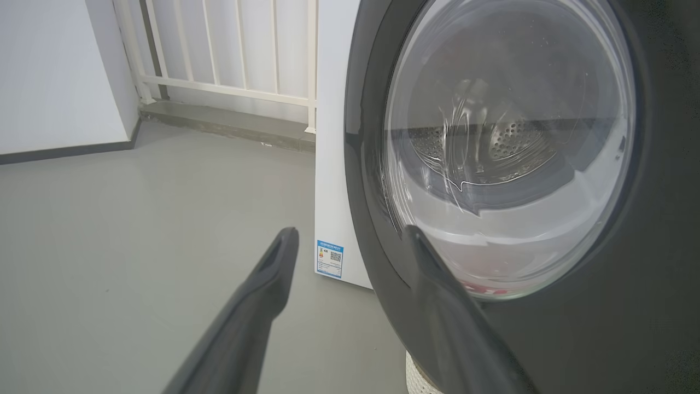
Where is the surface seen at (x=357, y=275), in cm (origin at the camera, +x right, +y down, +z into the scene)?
(1.8, 21.1, 65.9)

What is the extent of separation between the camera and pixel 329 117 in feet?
1.518

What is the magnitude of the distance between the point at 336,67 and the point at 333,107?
6.3 centimetres

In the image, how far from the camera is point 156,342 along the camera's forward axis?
0.523 m

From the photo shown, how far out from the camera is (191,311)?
590 millimetres

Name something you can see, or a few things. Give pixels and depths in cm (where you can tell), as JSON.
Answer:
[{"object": "blue sticker", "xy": [329, 258], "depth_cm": 66.2}, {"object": "white railing", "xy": [242, 54]}, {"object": "white wall", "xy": [54, 70]}]

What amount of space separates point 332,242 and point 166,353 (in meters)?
0.395

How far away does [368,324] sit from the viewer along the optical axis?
1.978 ft

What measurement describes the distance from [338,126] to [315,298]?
427mm

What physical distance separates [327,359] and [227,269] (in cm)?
35.2

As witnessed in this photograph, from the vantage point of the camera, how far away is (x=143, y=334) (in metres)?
0.532

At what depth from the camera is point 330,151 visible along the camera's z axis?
1.633 ft

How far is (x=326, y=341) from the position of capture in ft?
1.842

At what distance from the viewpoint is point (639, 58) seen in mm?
304

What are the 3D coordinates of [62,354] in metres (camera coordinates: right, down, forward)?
(-0.560, 0.320, 0.475)

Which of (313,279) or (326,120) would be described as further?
(313,279)
